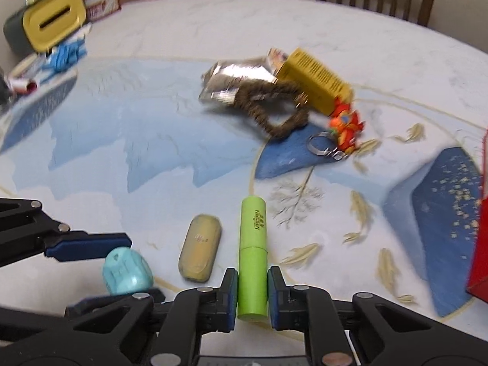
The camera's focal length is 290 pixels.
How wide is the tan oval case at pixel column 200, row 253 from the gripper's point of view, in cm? A grasp on the tan oval case at pixel column 200, row 253 requires a jaw opening of about 2.6 centimeters.
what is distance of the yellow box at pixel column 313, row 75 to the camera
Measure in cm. In this image, the depth of the yellow box at pixel column 313, row 75 is roughly 26.3 centimeters.
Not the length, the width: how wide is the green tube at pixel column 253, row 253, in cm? The physical width of the green tube at pixel column 253, row 253 comes out to 1.5 centimeters.
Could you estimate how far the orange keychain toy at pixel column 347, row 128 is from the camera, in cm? The orange keychain toy at pixel column 347, row 128 appears at a camera distance of 25.9 centimeters.
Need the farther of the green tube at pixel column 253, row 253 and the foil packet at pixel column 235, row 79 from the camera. Checking the green tube at pixel column 253, row 253 against the foil packet at pixel column 235, row 79, the farther from the camera turns out to be the foil packet.
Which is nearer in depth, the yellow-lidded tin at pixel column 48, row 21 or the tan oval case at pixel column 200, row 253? Depth-wise, of the yellow-lidded tin at pixel column 48, row 21 and the tan oval case at pixel column 200, row 253, the nearer is the tan oval case.
